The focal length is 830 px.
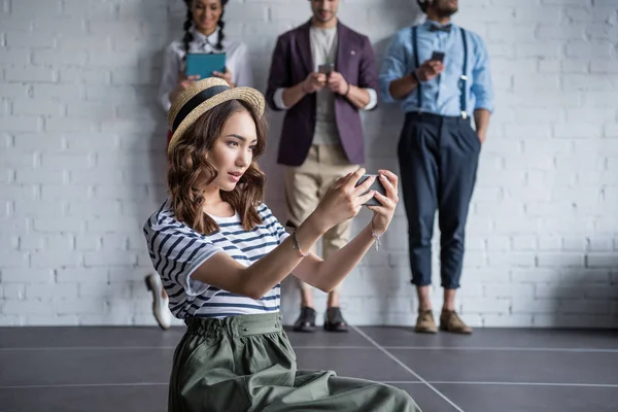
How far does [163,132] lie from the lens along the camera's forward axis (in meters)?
4.69

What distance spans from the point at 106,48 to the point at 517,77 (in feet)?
7.69

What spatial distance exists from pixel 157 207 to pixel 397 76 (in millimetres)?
1524

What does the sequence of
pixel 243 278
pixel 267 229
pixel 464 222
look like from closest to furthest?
1. pixel 243 278
2. pixel 267 229
3. pixel 464 222

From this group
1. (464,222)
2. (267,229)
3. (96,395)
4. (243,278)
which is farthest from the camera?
(464,222)

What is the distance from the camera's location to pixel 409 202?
4469mm

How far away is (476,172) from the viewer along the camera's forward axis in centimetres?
453

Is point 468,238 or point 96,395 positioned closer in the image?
point 96,395

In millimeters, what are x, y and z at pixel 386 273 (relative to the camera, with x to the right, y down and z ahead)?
(444, 385, 4727)

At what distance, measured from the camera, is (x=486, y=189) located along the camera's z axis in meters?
4.77

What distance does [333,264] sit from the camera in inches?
74.9

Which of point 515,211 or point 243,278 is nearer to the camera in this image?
point 243,278

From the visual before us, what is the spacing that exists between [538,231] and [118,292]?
2.41 meters

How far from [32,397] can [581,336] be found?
2861mm

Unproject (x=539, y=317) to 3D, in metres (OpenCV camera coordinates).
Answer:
(1.32, 0.64, 4.76)

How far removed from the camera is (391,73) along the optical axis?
4.52 m

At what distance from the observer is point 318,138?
14.7 ft

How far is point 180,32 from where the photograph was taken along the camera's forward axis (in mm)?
4668

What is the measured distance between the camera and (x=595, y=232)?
15.7 feet

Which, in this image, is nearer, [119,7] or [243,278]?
[243,278]

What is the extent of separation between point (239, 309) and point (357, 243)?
0.30 meters

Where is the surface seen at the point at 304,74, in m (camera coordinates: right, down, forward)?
(-0.02, -0.70, 4.43)

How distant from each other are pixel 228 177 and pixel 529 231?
10.7ft
